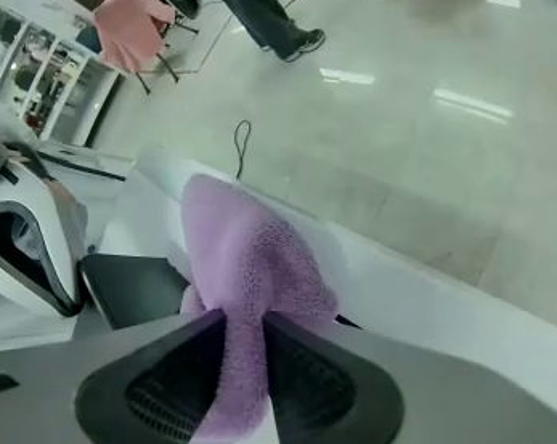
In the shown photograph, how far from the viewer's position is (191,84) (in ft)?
5.133

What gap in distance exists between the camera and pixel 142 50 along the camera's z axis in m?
1.458

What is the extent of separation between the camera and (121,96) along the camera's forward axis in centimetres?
223.2

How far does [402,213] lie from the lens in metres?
0.833

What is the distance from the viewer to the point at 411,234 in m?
0.808

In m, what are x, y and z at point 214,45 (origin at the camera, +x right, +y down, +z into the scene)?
(-0.463, -1.350, 1.521)

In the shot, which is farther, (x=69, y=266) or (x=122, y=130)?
(x=122, y=130)

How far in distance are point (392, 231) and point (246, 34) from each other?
1.548 m

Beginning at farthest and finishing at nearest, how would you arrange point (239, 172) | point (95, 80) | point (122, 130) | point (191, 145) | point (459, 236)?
point (95, 80)
point (122, 130)
point (191, 145)
point (239, 172)
point (459, 236)

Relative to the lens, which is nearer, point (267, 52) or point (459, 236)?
point (459, 236)

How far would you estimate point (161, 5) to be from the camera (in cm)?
130.0

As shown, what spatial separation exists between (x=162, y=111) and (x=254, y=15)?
3.775 feet

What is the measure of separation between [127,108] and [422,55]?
2.585 m

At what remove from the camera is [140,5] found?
1.183m

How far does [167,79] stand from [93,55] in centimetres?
164.3

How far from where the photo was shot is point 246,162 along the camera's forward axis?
1.197 m

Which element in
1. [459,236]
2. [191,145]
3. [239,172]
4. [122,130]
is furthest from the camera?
[122,130]

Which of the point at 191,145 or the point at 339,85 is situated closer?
the point at 339,85

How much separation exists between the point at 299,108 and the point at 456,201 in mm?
782

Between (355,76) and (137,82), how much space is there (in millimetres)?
2326

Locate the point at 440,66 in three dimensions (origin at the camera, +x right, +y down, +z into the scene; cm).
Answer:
(70.0, -61.9, 81.0)

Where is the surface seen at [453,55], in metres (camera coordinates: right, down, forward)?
(0.769, -0.670, 0.785)

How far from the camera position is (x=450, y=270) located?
0.734m
